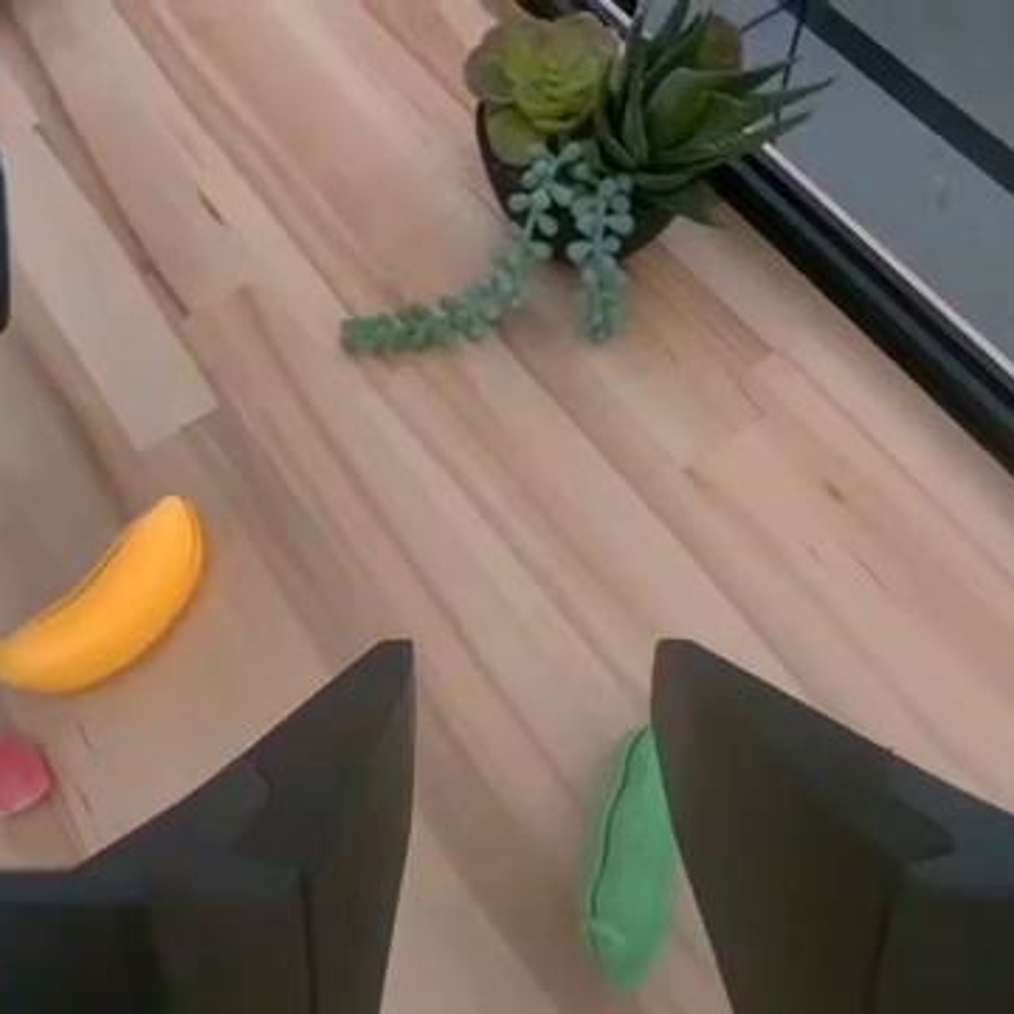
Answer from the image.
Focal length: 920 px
Would 'it's to the left of the banana' be a correct hint for locating the leafy plant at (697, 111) in this photo?
no
Sweeping your eyes across from the left edge, would the leafy plant be seen before or after the midpoint?
after
If pixel rows were numbered from the bottom of the photo upward, which of the banana or the leafy plant would sit on a lower-numbered row?
the banana
